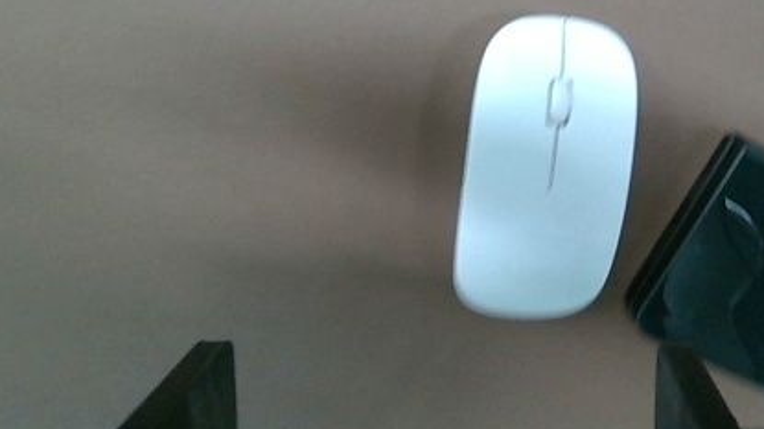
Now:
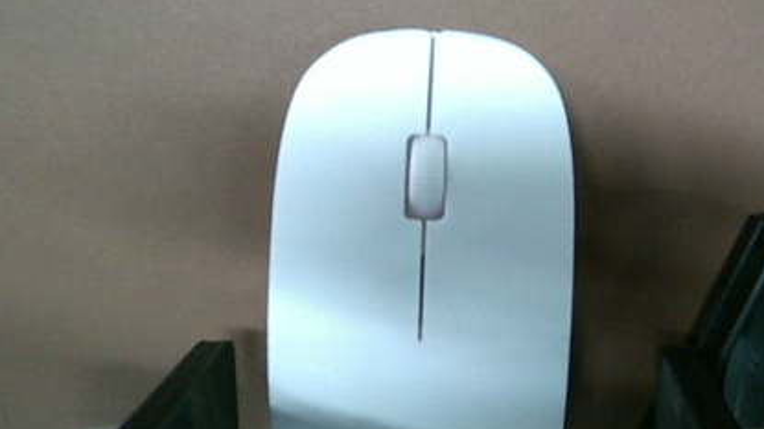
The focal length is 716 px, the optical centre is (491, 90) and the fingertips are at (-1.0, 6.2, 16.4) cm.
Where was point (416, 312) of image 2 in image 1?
[548, 177]
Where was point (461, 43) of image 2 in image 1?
[580, 26]
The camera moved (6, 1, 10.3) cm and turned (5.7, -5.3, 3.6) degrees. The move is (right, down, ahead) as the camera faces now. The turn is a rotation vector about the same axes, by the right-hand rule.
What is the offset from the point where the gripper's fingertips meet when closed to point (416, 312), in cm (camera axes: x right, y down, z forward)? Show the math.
Same point in image 1: (548, 177)
Lens distortion: small
Without the rotation = (548, 177) rotated by (-5.7, 5.3, -3.6) degrees = (625, 246)
Shift in x = 625 − 416 = 209 px
Pixels from centre = 625 − 491 = 134 px
Depth = (focal length × move right − pixels from centre × move ahead) ÷ shift = (716 × 6 − 134 × 10.3) ÷ 209 = (4296 − 1380.2) ÷ 209 = 2915.8 ÷ 209 = 14.0 cm
Right of the camera = (x − centre x) × depth ÷ focal length = (416 − 491) × 14.0 ÷ 716 = -1.5 cm
Down from the camera = (y − centre y) × depth ÷ focal length = (312 − 90) × 14.0 ÷ 716 = 4.3 cm
Offset = (right, down, depth) − fingertips = (-1.5, 4.3, 14.0) − (-1.0, 6.2, 16.4) = (-0.5, -1.9, -2.4) cm
Would the fingertips close on that exact spot? no
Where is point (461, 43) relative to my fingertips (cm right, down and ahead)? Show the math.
Same point in image 1: (580, 26)
Lens distortion: small
Without the rotation = (580, 26) rotated by (-5.7, 5.3, -3.6) degrees = (646, 89)
Shift in x = 646 − 461 = 185 px
Pixels from centre = 646 − 491 = 155 px
Depth = (focal length × move right − pixels from centre × move ahead) ÷ shift = (716 × 6 − 155 × 10.3) ÷ 185 = (4296 − 1596.5) ÷ 185 = 2699.5 ÷ 185 = 14.6 cm
Right of the camera = (x − centre x) × depth ÷ focal length = (461 − 491) × 14.6 ÷ 716 = -0.6 cm
Down from the camera = (y − centre y) × depth ÷ focal length = (43 − 90) × 14.6 ÷ 716 = -1.0 cm
Offset = (right, down, depth) − fingertips = (-0.6, -1.0, 14.6) − (-1.0, 6.2, 16.4) = (0.4, -7.2, -1.8) cm
Would the fingertips close on that exact spot? no
